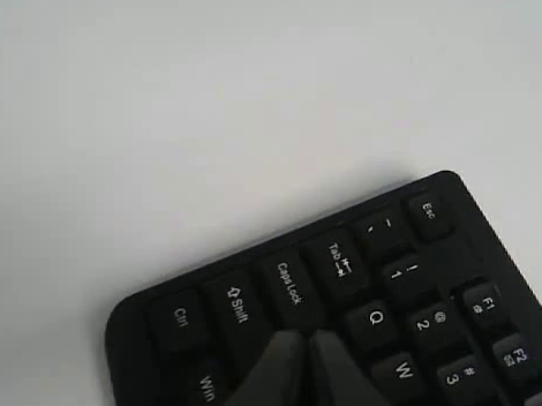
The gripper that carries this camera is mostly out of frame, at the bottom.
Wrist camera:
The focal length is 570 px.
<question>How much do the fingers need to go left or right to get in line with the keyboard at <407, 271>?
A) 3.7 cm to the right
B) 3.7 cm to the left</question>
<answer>A)</answer>
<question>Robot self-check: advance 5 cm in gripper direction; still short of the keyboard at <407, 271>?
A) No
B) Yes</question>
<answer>B)</answer>
